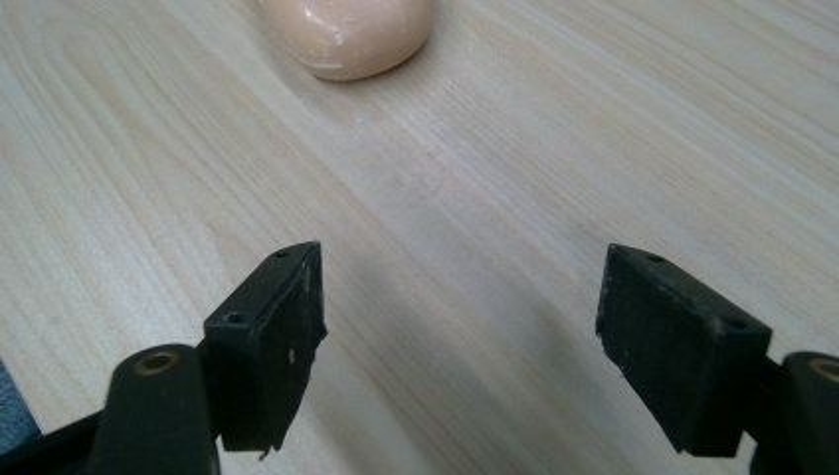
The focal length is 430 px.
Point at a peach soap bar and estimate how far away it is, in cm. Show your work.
Pixel: (347, 34)
Edge pixels: (283, 40), (424, 40)
Size in the image = 424 - 283 = 141 px
True size: about 4.6 cm
Depth = focal length * true size / size in the image = 430 * 4.6 / 141 = 14.0 cm
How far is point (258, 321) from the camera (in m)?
0.065
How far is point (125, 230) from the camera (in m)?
0.137
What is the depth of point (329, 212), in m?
0.136
